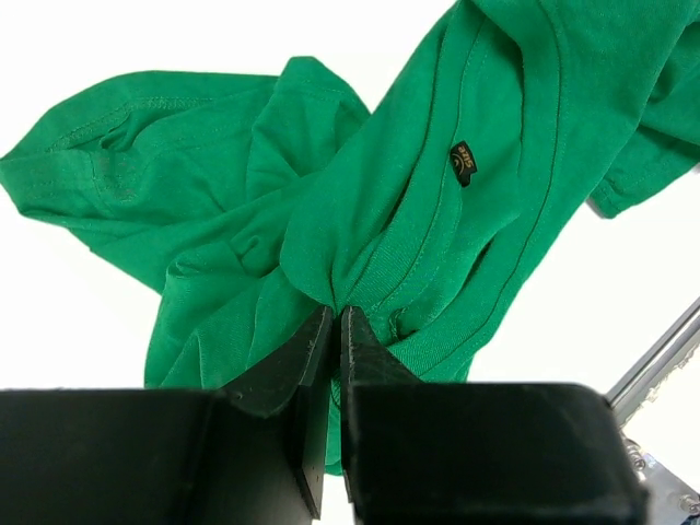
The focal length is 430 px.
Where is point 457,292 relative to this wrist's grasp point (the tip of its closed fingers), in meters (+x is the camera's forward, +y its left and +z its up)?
(0.033, -0.050, 0.006)

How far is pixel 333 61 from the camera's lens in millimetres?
239

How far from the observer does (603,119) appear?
202mm

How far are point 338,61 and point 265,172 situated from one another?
3.01 inches

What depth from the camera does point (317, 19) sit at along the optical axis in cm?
23.4

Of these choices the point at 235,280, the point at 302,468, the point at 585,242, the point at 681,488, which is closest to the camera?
the point at 302,468

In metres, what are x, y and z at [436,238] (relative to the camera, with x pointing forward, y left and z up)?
(0.171, -0.033, 0.012)

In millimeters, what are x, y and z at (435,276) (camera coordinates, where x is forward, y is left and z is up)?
(173, -34, -3)

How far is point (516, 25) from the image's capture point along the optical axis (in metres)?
0.190

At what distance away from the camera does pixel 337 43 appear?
23.8 centimetres

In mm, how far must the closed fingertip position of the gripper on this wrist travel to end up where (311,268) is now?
24

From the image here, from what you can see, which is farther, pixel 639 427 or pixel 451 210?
pixel 639 427

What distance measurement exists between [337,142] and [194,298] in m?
0.110

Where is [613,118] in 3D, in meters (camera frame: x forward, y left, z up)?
(0.202, -0.124, 0.071)

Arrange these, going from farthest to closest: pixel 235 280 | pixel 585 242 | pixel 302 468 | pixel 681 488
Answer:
pixel 681 488 > pixel 585 242 > pixel 235 280 > pixel 302 468

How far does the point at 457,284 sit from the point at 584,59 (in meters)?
0.120

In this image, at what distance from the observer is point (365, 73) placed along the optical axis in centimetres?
24.2

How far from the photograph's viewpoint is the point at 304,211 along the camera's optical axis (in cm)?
17.6

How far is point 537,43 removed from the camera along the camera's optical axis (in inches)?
7.52

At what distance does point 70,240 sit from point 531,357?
0.297 metres

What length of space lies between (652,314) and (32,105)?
401 millimetres

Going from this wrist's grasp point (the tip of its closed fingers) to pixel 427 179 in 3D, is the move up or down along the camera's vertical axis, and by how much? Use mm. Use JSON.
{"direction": "up", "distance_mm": 53}

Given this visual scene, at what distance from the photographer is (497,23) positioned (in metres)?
0.192

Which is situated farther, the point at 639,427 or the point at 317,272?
the point at 639,427

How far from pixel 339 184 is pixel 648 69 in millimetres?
150

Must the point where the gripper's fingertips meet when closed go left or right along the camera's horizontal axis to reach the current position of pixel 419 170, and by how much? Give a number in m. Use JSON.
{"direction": "right", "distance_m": 0.033}

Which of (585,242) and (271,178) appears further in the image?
(585,242)
